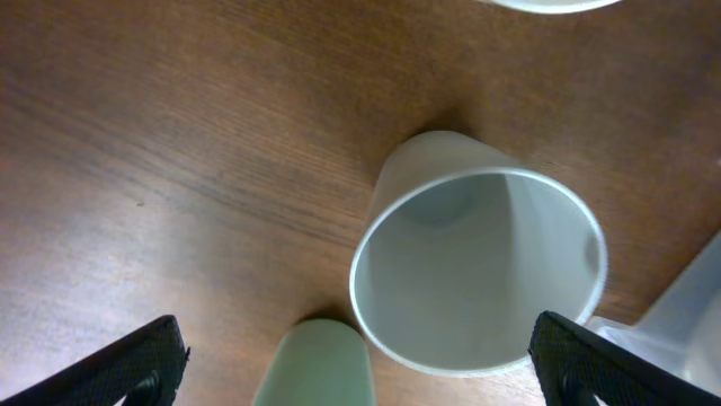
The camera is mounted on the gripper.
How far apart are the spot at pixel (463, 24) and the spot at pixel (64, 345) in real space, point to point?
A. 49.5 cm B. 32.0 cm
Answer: B
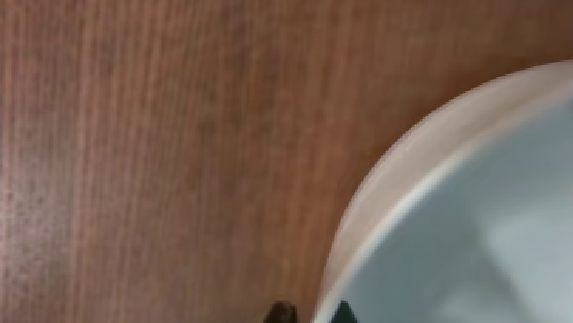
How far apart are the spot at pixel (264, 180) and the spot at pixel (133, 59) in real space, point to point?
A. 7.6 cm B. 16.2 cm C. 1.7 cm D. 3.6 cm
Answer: D
